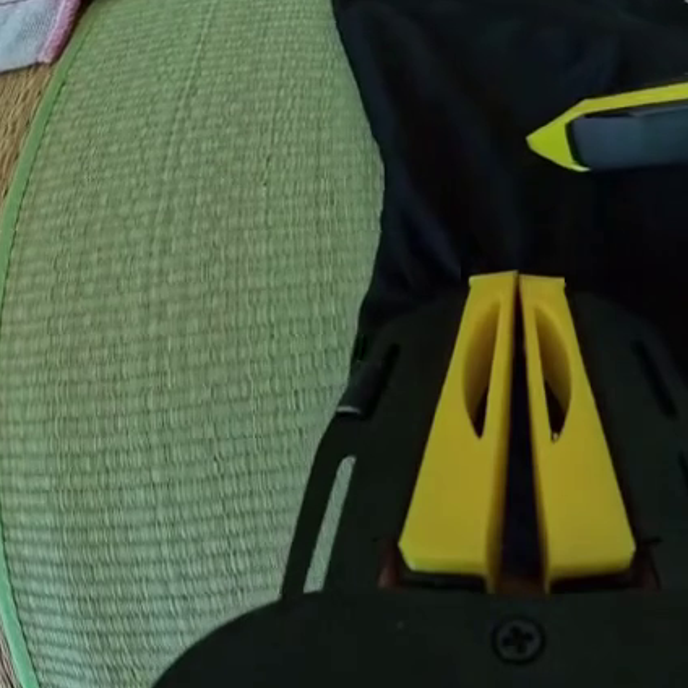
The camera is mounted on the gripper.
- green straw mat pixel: (172, 234)
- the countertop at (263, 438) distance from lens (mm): countertop not visible
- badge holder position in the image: can't see any badge holder
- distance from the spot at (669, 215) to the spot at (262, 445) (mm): 242
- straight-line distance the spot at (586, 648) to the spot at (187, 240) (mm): 214
